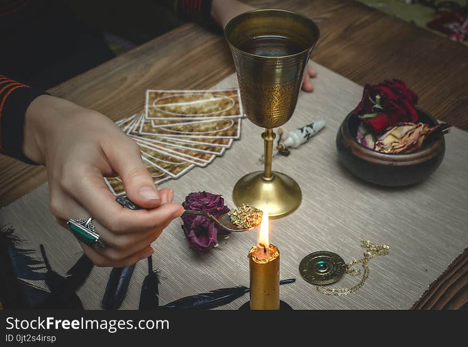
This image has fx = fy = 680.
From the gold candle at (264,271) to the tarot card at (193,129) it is 11 inches.
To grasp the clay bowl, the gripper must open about 4 inches.
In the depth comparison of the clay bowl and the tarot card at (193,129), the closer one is the clay bowl.
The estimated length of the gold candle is 3 inches.
